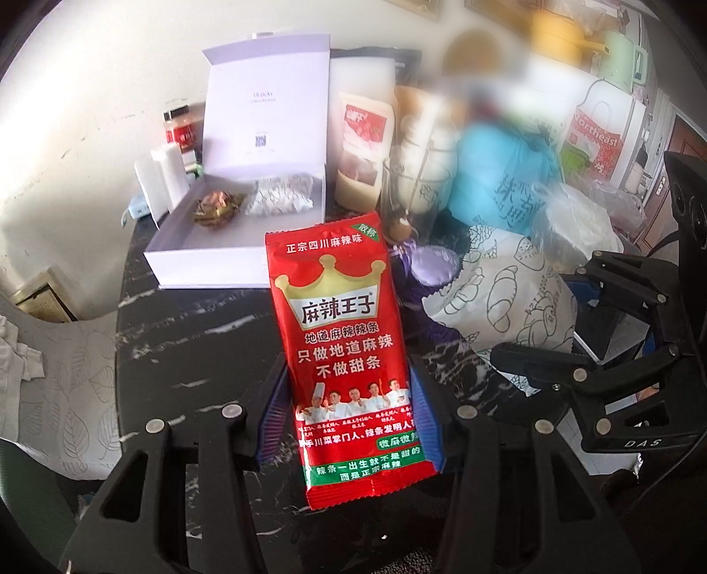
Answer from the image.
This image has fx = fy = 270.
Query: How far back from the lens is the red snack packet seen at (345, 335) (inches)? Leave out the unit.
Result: 4.4
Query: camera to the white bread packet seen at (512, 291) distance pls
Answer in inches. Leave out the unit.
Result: 4.3
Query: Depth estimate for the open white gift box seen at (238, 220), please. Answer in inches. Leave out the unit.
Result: 15.4
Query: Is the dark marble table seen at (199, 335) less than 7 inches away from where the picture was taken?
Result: no
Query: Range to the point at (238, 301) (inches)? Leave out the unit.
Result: 11.5
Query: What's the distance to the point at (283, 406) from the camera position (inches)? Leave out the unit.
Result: 3.7
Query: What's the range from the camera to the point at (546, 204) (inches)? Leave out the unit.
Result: 12.6
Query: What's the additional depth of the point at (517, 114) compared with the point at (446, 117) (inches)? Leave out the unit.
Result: 6.8
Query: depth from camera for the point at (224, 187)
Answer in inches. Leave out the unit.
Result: 16.7
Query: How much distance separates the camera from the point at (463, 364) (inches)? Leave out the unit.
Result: 10.0
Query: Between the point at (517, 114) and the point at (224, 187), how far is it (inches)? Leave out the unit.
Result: 28.4
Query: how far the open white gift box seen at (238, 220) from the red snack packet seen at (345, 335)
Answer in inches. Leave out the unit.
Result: 13.8
